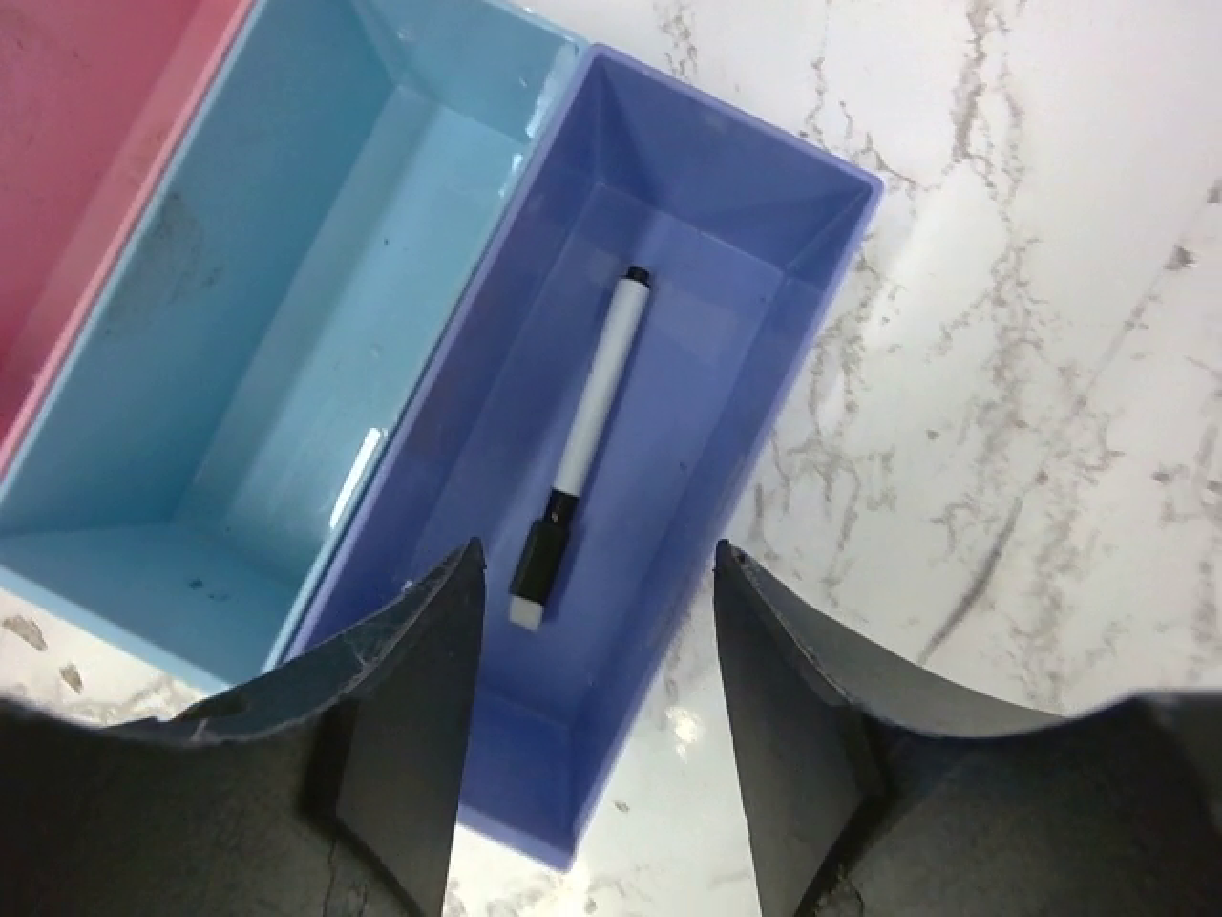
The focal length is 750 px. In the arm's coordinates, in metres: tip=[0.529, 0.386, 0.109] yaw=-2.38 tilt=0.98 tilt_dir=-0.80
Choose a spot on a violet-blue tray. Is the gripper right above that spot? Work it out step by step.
Violet-blue tray: at (810, 308)
Going straight down, the gripper lands at: (601, 557)
Error right in the image ≈ 0.050 m
Error up in the image ≈ 0.060 m
Image right, in the arm's axes = (cos(yaw), sin(yaw)) = (cos(-2.38), sin(-2.38)) = (-0.724, -0.690)
Image up, in the arm's axes = (-sin(yaw), cos(yaw)) = (0.690, -0.724)
Move = error right · image right + error up · image up = 0.050 · (-0.724, -0.690) + 0.060 · (0.690, -0.724) = (0.005, -0.078) m
Goal = tip + move = (0.529, 0.386) + (0.005, -0.078) = (0.534, 0.308) m
Distance to move = √(0.005² + (-0.078)²) = 0.078 m
Lined up (within 0.02 m)? 0.078 ≥ 0.02, so no
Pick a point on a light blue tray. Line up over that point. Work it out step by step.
Light blue tray: at (287, 383)
Going straight down, the gripper lands at: (601, 557)
Error right in the image ≈ -0.101 m
Error up in the image ≈ 0.055 m
Image right, in the arm's axes = (cos(yaw), sin(yaw)) = (cos(-2.38), sin(-2.38)) = (-0.724, -0.690)
Image up, in the arm's axes = (-sin(yaw), cos(yaw)) = (0.690, -0.724)
Move = error right · image right + error up · image up = -0.101 · (-0.724, -0.690) + 0.055 · (0.690, -0.724) = (0.111, 0.030) m
Goal = tip + move = (0.529, 0.386) + (0.111, 0.030) = (0.640, 0.416) m
Distance to move = √(0.111² + 0.030²) = 0.115 m
Already lined up (within 0.02 m)? 0.115 ≥ 0.02, so no
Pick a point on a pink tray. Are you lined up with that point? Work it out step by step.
Pink tray: at (96, 134)
Going straight down, the gripper lands at: (601, 557)
Error right in the image ≈ -0.156 m
Error up in the image ≈ 0.129 m
Image right, in the arm's axes = (cos(yaw), sin(yaw)) = (cos(-2.38), sin(-2.38)) = (-0.724, -0.690)
Image up, in the arm's axes = (-sin(yaw), cos(yaw)) = (0.690, -0.724)
Move = error right · image right + error up · image up = -0.156 · (-0.724, -0.690) + 0.129 · (0.690, -0.724) = (0.202, 0.014) m
Goal = tip + move = (0.529, 0.386) + (0.202, 0.014) = (0.731, 0.400) m
Distance to move = √(0.202² + 0.014²) = 0.202 m
Lined up (within 0.02 m)? 0.202 ≥ 0.02, so no
